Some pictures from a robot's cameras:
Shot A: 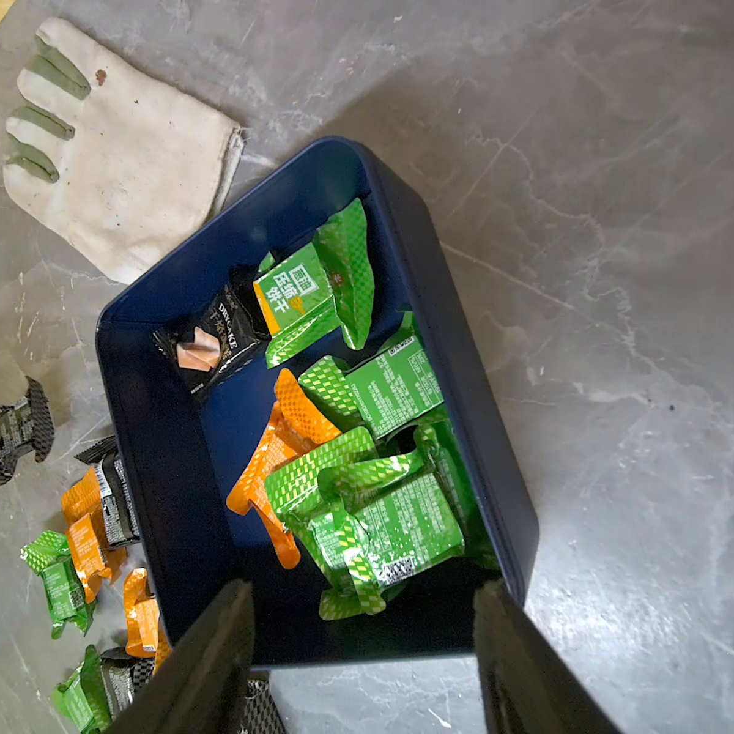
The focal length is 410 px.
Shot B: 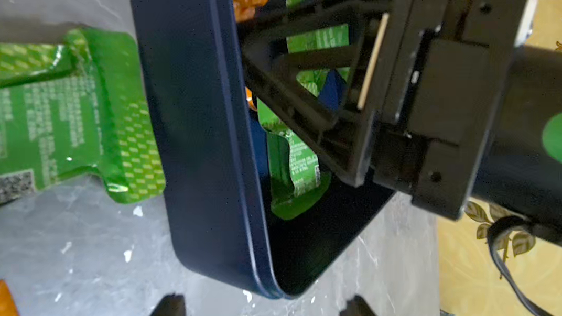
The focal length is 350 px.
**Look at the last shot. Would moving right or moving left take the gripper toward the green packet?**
left

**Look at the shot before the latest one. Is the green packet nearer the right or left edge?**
left

